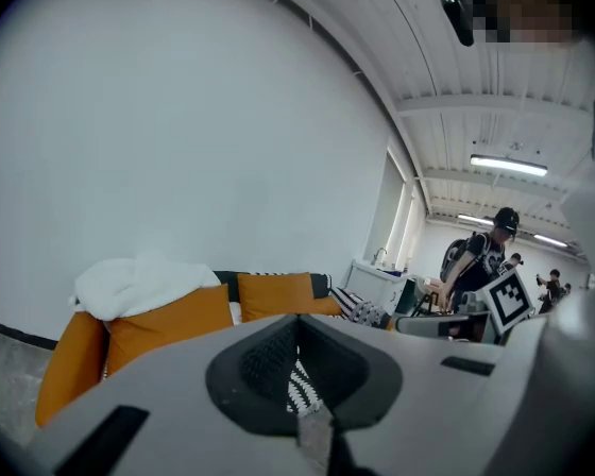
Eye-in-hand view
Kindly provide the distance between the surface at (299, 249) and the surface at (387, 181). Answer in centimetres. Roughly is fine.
214

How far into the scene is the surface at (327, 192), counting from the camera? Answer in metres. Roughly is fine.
1.24

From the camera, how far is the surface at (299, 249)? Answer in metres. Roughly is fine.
1.17

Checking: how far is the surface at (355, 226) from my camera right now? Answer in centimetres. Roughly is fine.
162

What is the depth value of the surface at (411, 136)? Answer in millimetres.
2017

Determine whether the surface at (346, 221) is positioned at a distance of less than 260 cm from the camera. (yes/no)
Yes

